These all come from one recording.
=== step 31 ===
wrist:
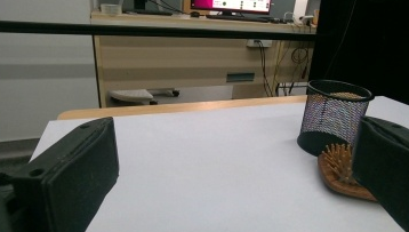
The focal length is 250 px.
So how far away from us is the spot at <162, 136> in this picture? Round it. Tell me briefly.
Its depth is about 39 cm.
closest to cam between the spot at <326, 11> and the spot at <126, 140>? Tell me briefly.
The spot at <126, 140> is closer.
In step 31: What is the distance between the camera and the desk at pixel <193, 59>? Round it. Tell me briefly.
I'd say 154 cm.
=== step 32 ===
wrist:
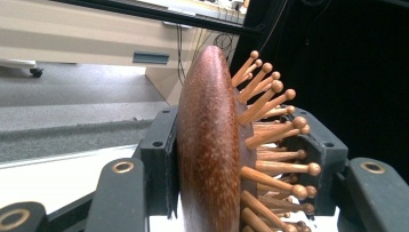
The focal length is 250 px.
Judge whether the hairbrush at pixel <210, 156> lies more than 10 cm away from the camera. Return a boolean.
false
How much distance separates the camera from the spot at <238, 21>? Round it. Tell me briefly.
About 148 cm from the camera.
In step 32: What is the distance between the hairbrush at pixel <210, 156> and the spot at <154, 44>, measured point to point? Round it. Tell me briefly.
roughly 138 cm
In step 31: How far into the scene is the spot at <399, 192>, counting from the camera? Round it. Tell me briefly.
7 cm or so.
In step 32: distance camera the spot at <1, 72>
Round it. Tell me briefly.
Close to 151 cm.
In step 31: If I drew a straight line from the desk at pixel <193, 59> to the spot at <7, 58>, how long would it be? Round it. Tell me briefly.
I'd say 96 cm.
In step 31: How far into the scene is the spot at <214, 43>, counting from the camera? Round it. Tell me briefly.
It's 153 cm away.
